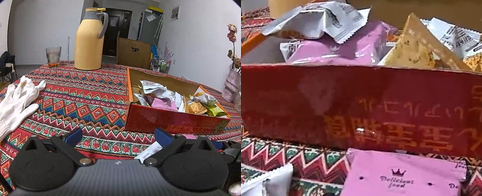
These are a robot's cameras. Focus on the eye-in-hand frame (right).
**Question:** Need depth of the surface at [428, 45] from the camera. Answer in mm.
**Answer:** Roughly 178 millimeters.

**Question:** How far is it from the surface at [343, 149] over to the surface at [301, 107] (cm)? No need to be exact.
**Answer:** Roughly 4 centimeters.

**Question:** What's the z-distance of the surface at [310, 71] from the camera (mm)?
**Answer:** Roughly 159 millimeters.

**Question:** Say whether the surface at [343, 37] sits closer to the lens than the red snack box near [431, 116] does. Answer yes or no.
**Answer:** No.

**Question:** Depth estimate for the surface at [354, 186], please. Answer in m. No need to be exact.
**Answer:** Roughly 0.13 meters.

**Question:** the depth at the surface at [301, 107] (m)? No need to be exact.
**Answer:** Roughly 0.18 meters.

